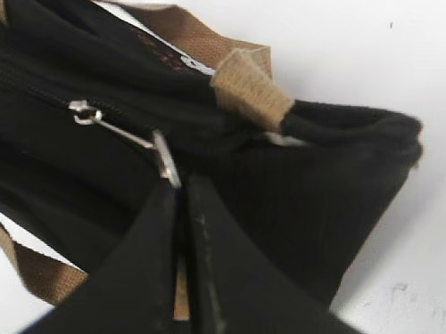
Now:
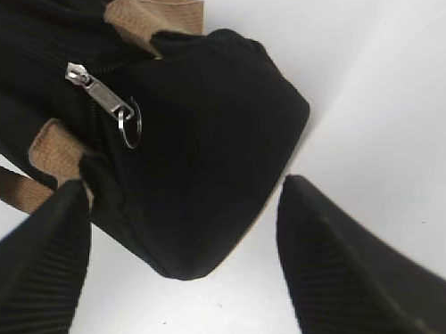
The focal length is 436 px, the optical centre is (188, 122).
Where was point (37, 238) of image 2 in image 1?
on the gripper
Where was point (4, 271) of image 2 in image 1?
on the gripper
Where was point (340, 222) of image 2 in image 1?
on the gripper
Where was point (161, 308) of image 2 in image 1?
out of view
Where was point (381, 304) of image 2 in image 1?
on the gripper
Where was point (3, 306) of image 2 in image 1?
on the gripper
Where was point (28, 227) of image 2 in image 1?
on the gripper
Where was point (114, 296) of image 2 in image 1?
out of view
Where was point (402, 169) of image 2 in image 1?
out of view
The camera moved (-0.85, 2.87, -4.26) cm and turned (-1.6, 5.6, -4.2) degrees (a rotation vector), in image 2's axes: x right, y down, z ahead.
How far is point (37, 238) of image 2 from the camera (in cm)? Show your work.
Same point in image 1: it moves with the camera, so can't triangulate
Depth by eye: about 8.6 cm
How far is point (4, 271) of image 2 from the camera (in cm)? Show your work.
Same point in image 1: it moves with the camera, so can't triangulate
Depth by eye: about 7.6 cm
